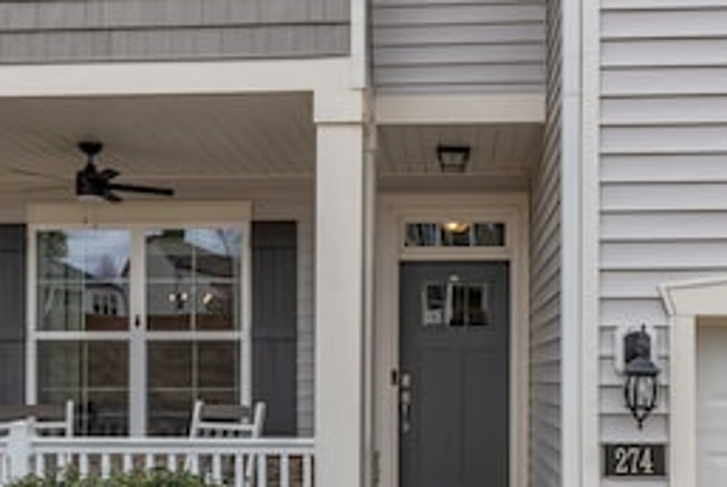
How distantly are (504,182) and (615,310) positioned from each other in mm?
2490

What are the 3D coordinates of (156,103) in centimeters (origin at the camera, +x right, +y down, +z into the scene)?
(-107, -70, 484)

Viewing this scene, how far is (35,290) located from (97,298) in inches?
17.9

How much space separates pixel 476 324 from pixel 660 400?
2.51 metres

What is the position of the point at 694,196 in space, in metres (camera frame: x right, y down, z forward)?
(1.36, -0.18, 3.62)

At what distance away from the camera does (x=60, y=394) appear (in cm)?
649

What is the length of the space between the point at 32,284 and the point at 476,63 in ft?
12.0

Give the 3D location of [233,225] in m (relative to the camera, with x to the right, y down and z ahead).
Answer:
(-0.93, -0.10, 6.51)

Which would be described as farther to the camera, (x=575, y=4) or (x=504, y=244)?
(x=504, y=244)

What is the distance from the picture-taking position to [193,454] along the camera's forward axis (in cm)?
469

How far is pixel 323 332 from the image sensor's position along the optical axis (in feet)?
14.5

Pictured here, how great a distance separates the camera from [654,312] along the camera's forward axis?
3.57 m

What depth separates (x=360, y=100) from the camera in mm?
4508

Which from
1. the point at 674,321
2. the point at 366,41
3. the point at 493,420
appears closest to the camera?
the point at 674,321

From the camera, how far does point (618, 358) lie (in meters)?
3.54

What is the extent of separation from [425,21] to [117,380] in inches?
133

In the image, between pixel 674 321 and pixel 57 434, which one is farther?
pixel 57 434

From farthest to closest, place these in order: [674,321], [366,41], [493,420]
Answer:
[493,420] → [366,41] → [674,321]

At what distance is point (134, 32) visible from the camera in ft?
15.5

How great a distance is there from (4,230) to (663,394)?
5.06 meters

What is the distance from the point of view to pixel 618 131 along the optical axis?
369 centimetres

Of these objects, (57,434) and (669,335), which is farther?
(57,434)

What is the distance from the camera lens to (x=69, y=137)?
556 cm
